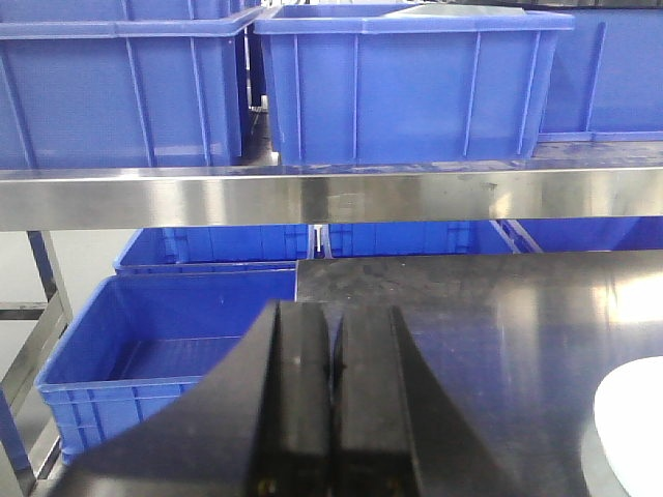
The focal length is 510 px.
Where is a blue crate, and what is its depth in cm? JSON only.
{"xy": [365, 90], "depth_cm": 59.2}
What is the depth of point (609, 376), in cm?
38.6
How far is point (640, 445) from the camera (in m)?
0.353
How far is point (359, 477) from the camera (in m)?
0.073
